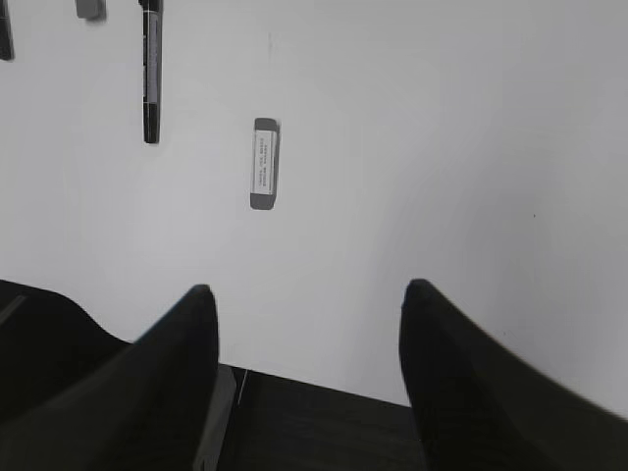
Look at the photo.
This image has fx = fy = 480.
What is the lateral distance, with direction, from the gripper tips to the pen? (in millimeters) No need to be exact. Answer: left 106 mm
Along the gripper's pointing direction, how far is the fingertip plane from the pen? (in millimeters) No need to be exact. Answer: 255 mm
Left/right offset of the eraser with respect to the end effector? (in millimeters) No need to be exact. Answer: left 30 mm
